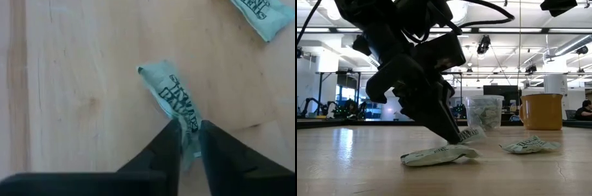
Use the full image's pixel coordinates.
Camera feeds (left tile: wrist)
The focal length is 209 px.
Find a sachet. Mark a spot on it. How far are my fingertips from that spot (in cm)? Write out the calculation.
Where the fingertips would meet: pixel (191, 129), depth ~ 11.0 cm
Sachet: pixel (173, 98), depth ~ 10.1 cm
Forward = object depth - fingertip depth = 10.1 - 11.0 = -0.9 cm
Right of the fingertips ~ -0.9 cm
Down from the fingertips ~ -1.7 cm
Total distance = sqrt(forward**2 + right**2 + down**2) = sqrt((-0.9)**2 + (-0.9)**2 + (-1.7)**2) = 2.1 cm
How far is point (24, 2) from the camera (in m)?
0.14
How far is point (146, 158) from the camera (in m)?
0.07
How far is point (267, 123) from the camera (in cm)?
11.2
